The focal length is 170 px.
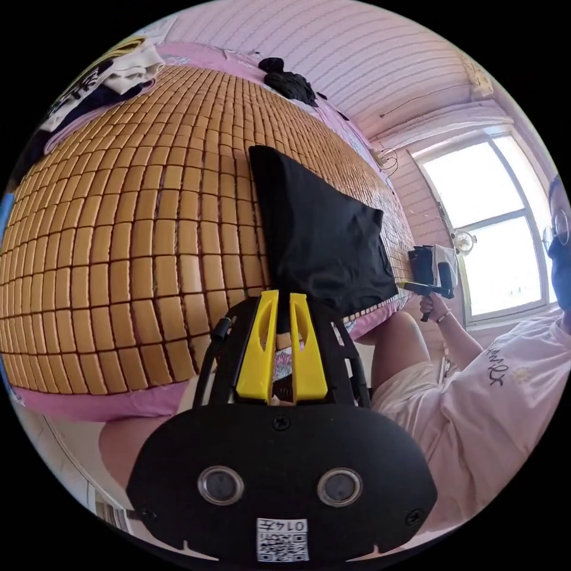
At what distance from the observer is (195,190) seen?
153 millimetres

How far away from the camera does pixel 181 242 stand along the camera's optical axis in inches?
5.50

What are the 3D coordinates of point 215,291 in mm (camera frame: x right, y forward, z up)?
(-71, 157, 1)

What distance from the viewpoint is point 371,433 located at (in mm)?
40

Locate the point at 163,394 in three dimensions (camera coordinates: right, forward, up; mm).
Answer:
(-109, 106, -89)

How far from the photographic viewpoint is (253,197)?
0.204m

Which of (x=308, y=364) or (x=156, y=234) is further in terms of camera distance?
(x=156, y=234)

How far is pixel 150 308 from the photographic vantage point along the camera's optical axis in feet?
0.376

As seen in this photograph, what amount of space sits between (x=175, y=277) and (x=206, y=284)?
3.1 centimetres

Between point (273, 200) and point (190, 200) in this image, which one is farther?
point (273, 200)

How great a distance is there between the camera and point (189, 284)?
0.140m

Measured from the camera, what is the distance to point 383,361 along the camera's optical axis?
43.3 cm

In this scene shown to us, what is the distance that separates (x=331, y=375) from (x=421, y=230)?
80.51 inches

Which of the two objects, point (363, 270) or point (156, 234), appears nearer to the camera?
point (156, 234)

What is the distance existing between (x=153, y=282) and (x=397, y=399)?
0.472 meters

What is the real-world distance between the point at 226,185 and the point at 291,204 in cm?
8.9

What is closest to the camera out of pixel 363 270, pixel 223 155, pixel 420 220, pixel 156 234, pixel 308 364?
pixel 308 364

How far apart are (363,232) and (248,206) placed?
0.326m

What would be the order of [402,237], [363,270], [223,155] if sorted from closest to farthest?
[223,155] < [363,270] < [402,237]

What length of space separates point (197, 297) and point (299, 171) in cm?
22.9

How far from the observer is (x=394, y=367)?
38.4 centimetres

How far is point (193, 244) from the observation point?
14.7 centimetres

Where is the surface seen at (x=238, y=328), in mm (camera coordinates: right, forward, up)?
(-26, 87, -19)
